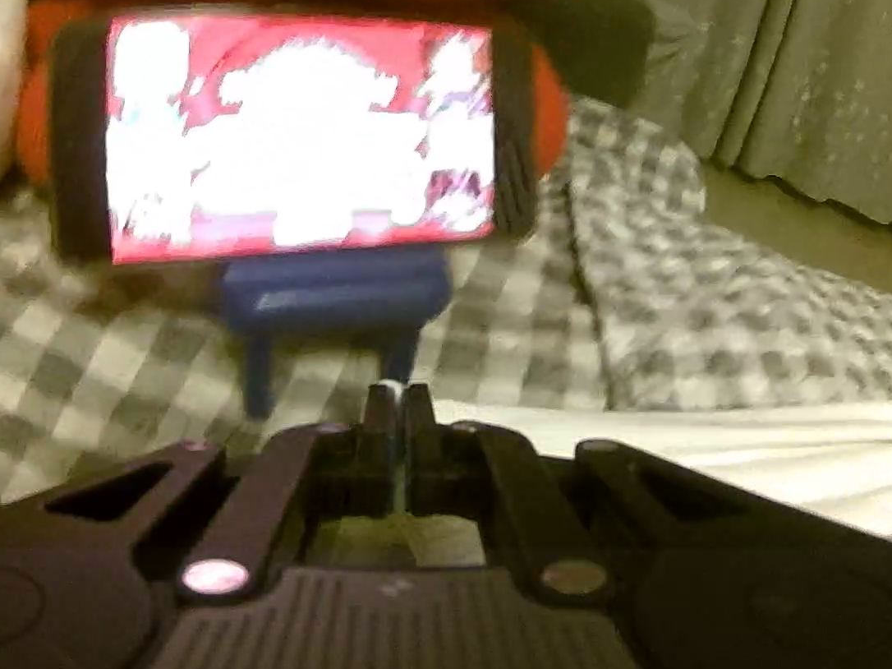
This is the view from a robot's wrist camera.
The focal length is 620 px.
Query: Is the phone at (202, 131) more than 4.2 centimetres wide from edge to edge?
Result: yes
Query: The spot occupied by the blue stand at (384, 295) is where the phone at (202, 131) needs to end up; what move in the camera's left/right, up/down and forward/back directions gets it there?
Result: right by 5.5 centimetres, down by 4.9 centimetres, forward by 1.2 centimetres
